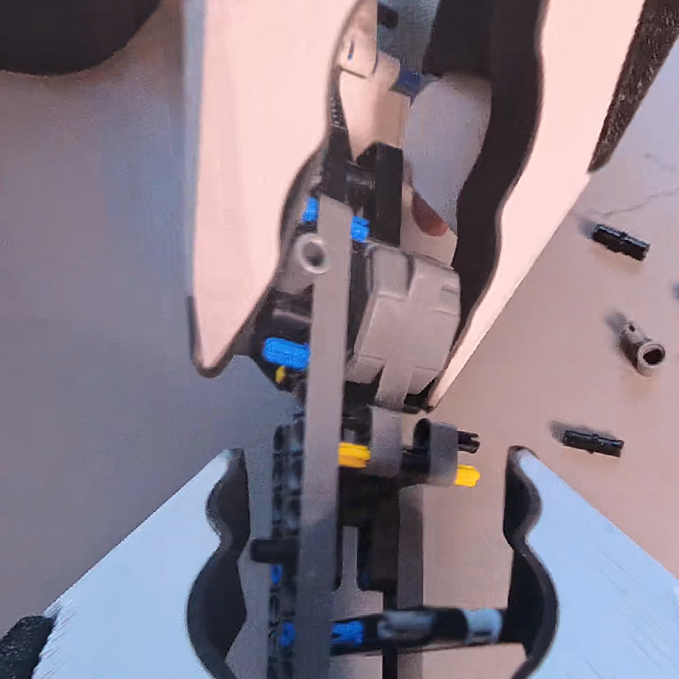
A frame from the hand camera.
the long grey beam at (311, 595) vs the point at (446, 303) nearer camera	The long grey beam at (311, 595)
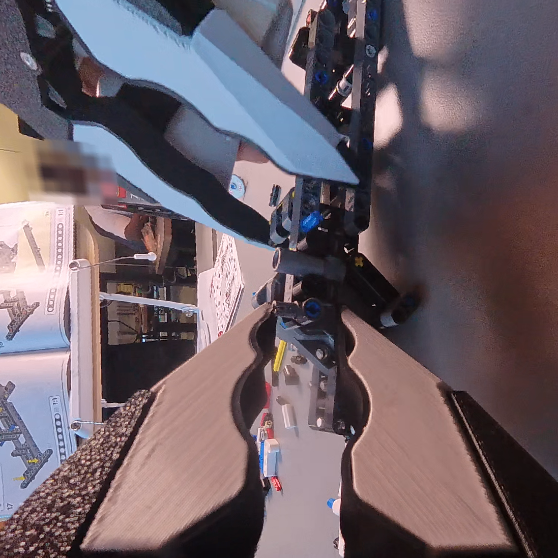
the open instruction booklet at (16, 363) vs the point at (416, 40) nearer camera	The point at (416, 40)
